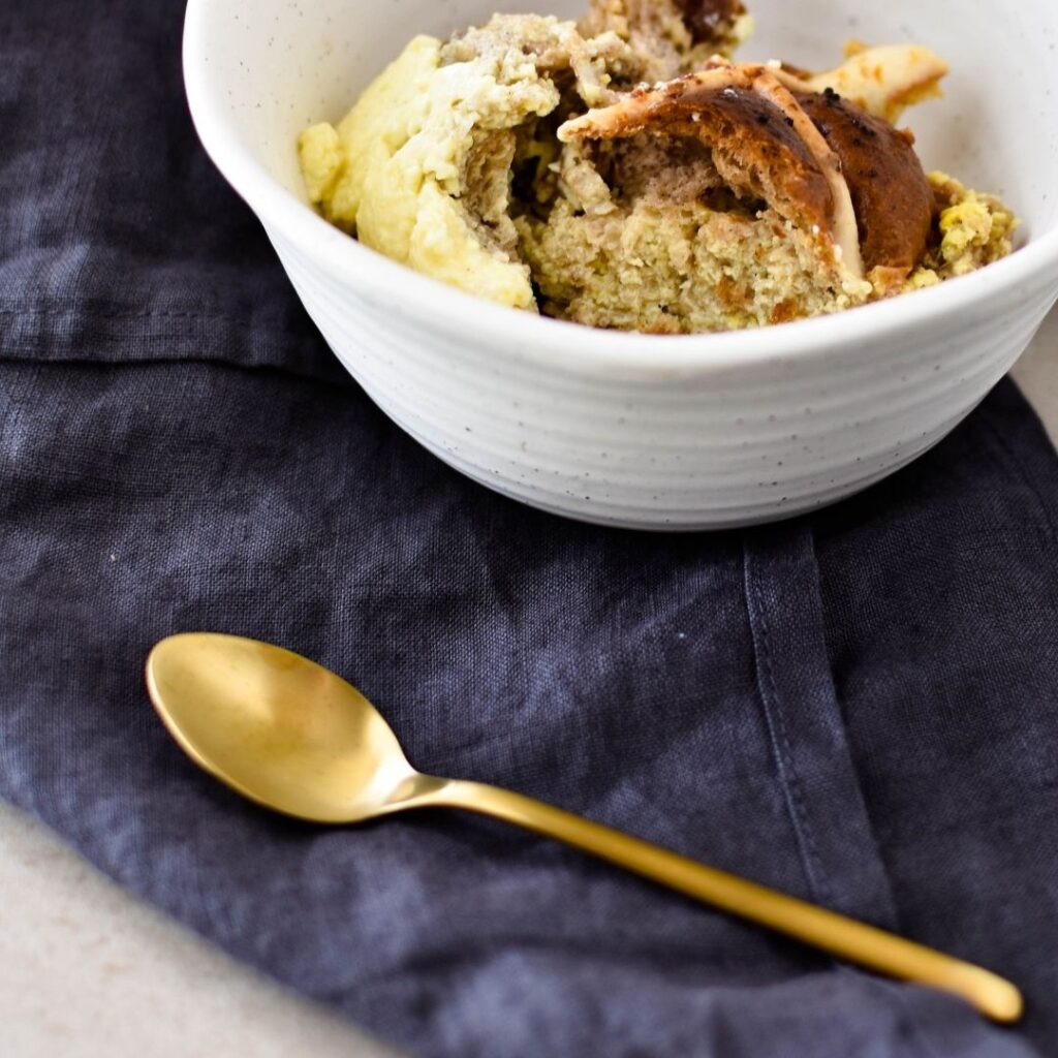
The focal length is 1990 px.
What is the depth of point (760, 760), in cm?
33.6
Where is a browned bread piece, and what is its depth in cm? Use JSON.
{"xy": [745, 146], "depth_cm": 34.7}
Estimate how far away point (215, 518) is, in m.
0.373
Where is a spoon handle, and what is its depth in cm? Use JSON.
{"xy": [746, 899], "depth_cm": 31.1}
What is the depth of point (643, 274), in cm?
36.5
